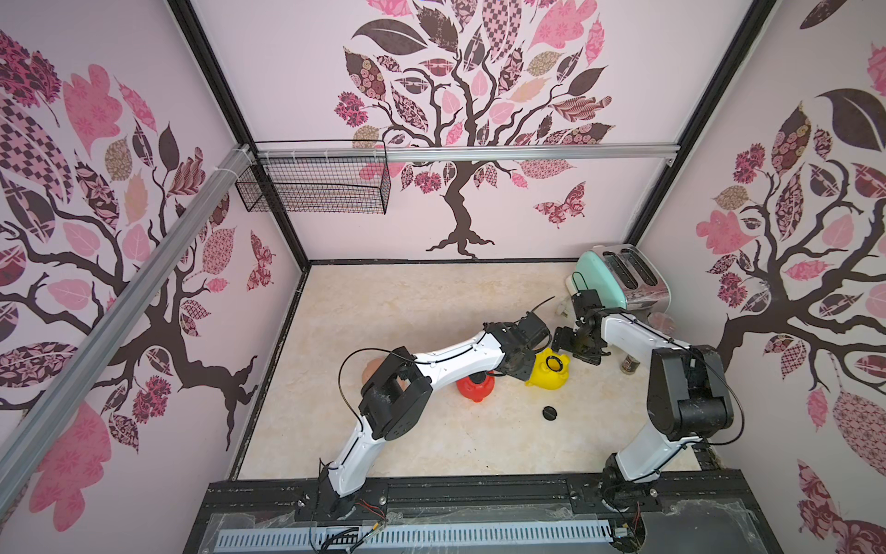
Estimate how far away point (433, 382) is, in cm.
52.4
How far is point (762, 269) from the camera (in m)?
0.728
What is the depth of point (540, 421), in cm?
86.9
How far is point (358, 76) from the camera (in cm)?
80.9
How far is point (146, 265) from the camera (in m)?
0.609
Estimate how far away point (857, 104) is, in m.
0.557
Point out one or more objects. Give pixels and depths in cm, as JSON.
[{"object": "white slotted cable duct", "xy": [362, 536], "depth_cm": 70.3}, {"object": "black wire basket", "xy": [284, 177], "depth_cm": 96.7}]
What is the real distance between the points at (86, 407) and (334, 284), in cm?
70.1
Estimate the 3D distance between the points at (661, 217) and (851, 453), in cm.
73.2
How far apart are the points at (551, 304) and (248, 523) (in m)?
0.973
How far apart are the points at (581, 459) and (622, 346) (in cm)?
35.0
